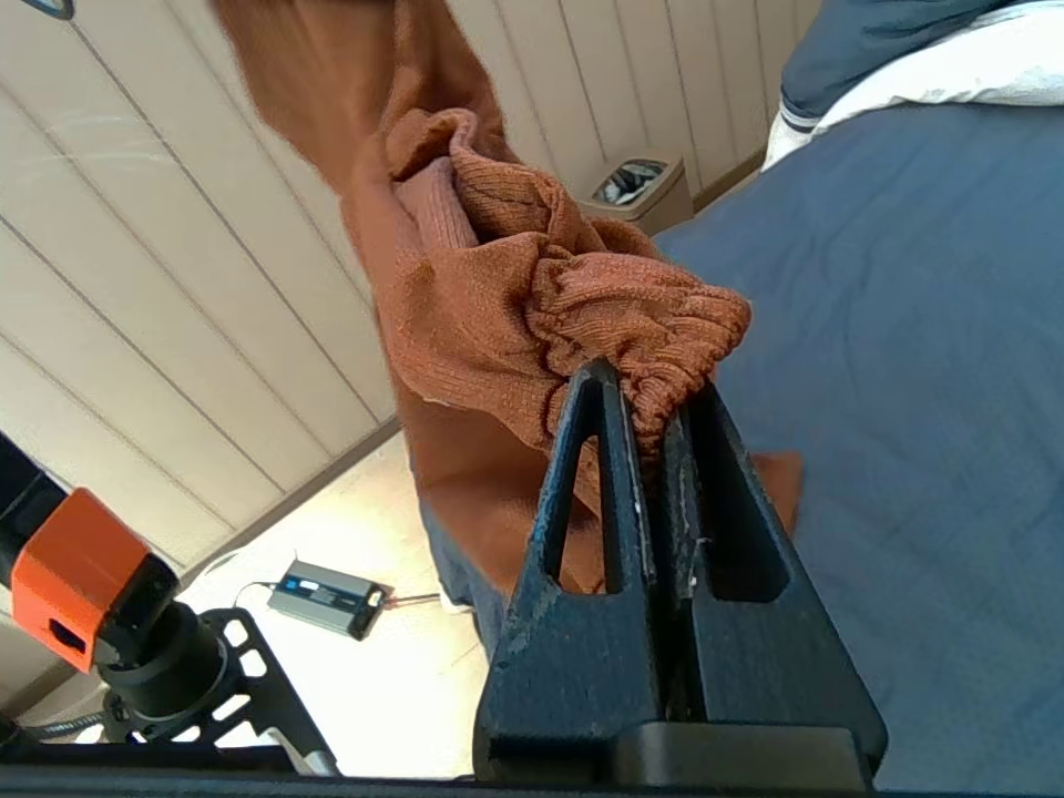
> Edge to edge, how wide is the small grey box near <326, 597> in feet?
approx. 0.4 feet
> So how far away from us is the small grey box near <326, 597> in this picture in feet?
approx. 4.5 feet
